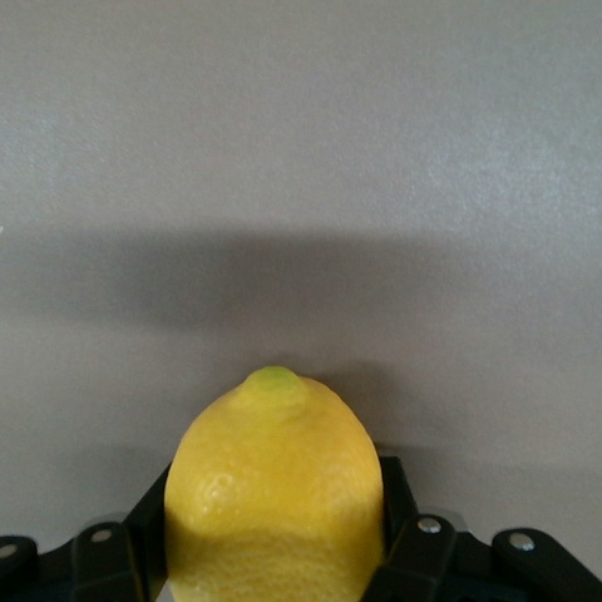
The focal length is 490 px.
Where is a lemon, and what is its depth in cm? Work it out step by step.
Position in the image: (275, 485)
Edges: (167, 484), (381, 484)
Size in the image = 381 − 167 = 214 px
Actual size ≈ 5.7 cm
Distance from the camera = focal length × actual size / size in the image = 490 × 5.7 / 214 = 13.1 cm
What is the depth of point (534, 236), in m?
0.146
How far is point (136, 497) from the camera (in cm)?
17.8
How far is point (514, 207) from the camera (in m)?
0.145
